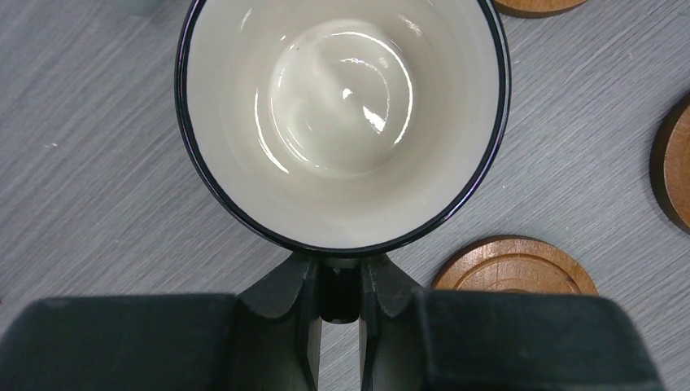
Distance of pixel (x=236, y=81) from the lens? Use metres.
0.098 metres
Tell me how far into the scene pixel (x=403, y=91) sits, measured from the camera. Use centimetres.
10.5 centimetres
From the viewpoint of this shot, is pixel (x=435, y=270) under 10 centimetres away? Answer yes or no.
No
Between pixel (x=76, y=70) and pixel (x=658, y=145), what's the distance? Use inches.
15.2 inches
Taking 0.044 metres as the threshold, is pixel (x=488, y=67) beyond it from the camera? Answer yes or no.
Yes
